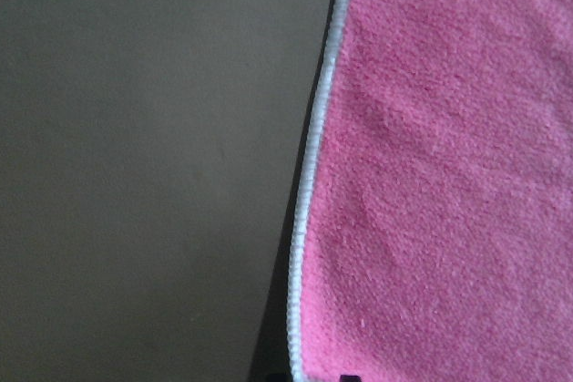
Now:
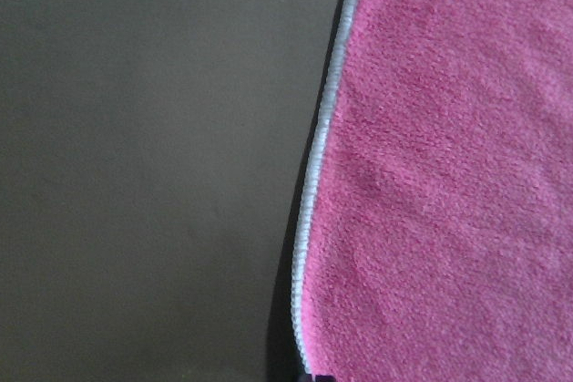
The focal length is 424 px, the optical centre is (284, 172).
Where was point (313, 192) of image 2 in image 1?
[320, 132]
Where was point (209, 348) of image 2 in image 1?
[215, 292]
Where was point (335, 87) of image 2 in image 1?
[341, 25]
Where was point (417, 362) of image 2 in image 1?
[428, 304]
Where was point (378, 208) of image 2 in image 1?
[387, 148]
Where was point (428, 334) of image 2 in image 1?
[439, 275]
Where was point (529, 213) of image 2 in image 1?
[540, 153]
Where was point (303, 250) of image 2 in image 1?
[309, 190]
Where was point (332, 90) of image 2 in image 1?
[337, 27]
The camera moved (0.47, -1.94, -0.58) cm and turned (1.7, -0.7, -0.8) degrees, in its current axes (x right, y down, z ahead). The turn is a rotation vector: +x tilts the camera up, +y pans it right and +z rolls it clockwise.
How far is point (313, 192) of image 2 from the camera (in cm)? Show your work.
In image 1: (320, 132)
Lens distortion: small
With the camera's turn undone = (320, 132) rotated by (-1.7, 0.7, 0.8) degrees = (326, 145)
Disparity in y = 145 − 192 = -47 px
Pixels from centre = 145 − 172 = -27 px
Depth = (focal length × move down − pixels from centre × move ahead) / disparity = (424 × (-1.94) − (-27) × (-0.58)) / (-47) = (-822.56 − 15.66) / (-47) = -838.22 / (-47) = 17.8 cm
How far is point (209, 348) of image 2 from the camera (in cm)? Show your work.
In image 1: (215, 292)
Lens distortion: small
With the camera's turn undone = (215, 292) rotated by (-1.7, 0.7, 0.8) degrees = (218, 305)
Disparity in y = 305 − 348 = -43 px
Pixels from centre = 305 − 172 = 133 px
Depth = (focal length × move down − pixels from centre × move ahead) / disparity = (424 × (-1.94) − 133 × (-0.58)) / (-43) = (-822.56 − (-77.14)) / (-43) = -745.42 / (-43) = 17.3 cm
